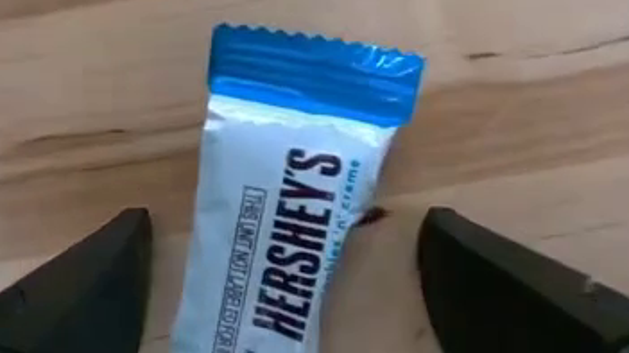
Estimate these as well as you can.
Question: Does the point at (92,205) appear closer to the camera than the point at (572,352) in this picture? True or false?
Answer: False.

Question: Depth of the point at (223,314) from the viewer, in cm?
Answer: 9.1

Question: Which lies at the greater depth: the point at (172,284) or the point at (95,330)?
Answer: point at (172,284)

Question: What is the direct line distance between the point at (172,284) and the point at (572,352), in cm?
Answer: 6.1

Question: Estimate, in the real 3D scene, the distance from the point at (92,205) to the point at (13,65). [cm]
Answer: 2.6

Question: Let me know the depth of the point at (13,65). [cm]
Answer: 8.6

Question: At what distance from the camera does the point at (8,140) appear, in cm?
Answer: 9.0

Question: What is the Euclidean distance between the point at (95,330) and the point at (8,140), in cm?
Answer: 3.7

